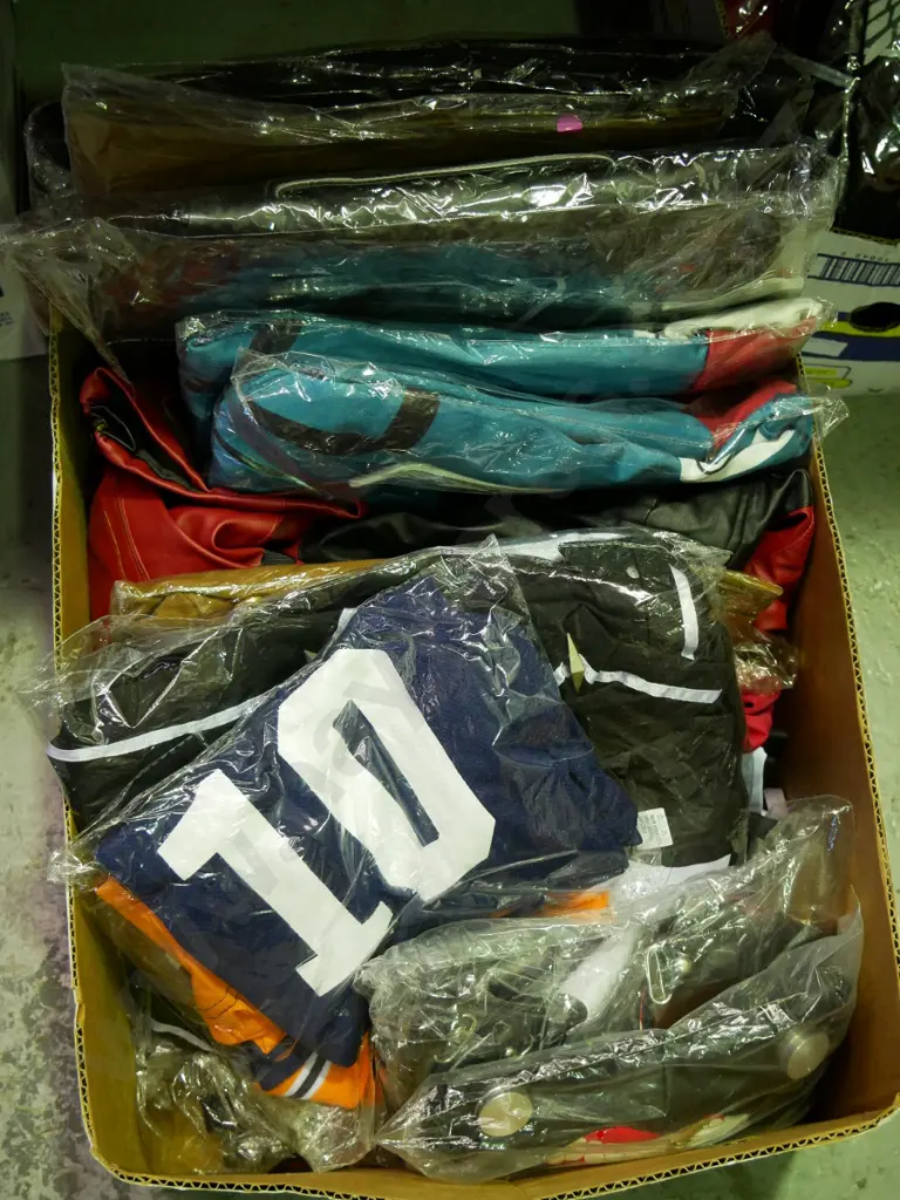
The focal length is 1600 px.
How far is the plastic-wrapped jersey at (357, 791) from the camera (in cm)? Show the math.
Edge pixels: (111, 907), (513, 571)
Real size ~ 27.0 cm
Apparent size = sqrt((513 - 111)**2 + (907 - 571)**2) = 524 px
Depth = focal length * real size / apparent size = 1600 * 27.0 / 524 = 82.4 cm
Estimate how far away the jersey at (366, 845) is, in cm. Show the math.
Edge pixels: (174, 942), (548, 658)
Real size ~ 24.1 cm
Apparent size = sqrt((548 - 174)**2 + (942 - 658)**2) = 470 px
Depth = focal length * real size / apparent size = 1600 * 24.1 / 470 = 82.0 cm
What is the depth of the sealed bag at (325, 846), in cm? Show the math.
Edge pixels: (80, 865), (505, 561)
Real size ~ 26.9 cm
Apparent size = sqrt((505 - 80)**2 + (865 - 561)**2) = 523 px
Depth = focal length * real size / apparent size = 1600 * 26.9 / 523 = 82.3 cm
